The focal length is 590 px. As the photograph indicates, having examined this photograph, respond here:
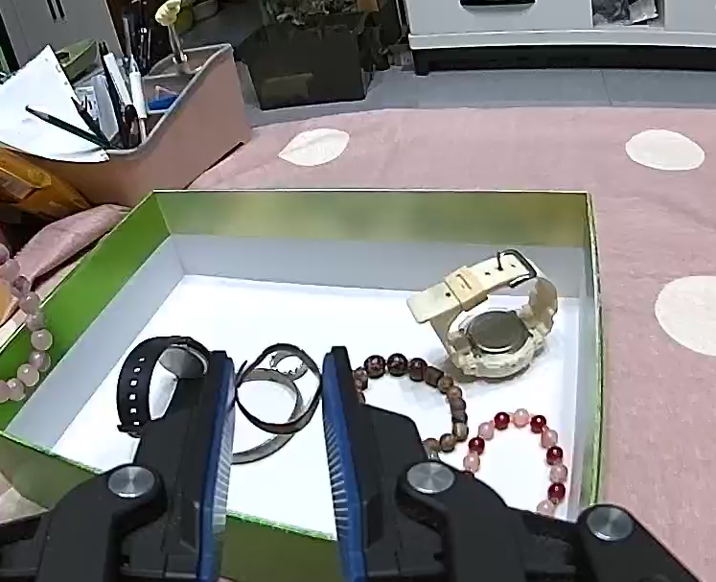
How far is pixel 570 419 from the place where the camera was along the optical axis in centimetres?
27.0

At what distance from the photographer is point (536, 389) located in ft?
0.95

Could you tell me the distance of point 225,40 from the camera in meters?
2.77

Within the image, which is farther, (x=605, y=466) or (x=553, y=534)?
(x=605, y=466)

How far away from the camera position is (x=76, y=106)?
500 mm

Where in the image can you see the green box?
[368,209]

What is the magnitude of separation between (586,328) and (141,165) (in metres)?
0.38

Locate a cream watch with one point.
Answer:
[488,314]

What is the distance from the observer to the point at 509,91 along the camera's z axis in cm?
167.2

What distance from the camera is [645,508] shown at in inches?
8.96

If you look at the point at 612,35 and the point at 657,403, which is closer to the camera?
the point at 657,403

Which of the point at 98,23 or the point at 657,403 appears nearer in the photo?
the point at 657,403

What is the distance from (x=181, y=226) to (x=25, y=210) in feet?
0.72

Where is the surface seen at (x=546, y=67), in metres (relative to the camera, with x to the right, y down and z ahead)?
(0.633, -0.703, 1.759)

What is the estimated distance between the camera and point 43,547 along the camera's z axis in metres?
0.06

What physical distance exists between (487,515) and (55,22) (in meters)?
3.12

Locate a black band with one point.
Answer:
[142,372]

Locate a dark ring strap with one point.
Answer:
(282,401)

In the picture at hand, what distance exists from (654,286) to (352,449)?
1.000 feet

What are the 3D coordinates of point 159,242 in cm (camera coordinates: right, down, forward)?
(-13.3, -3.2, 38.2)

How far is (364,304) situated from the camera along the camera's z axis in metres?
0.36
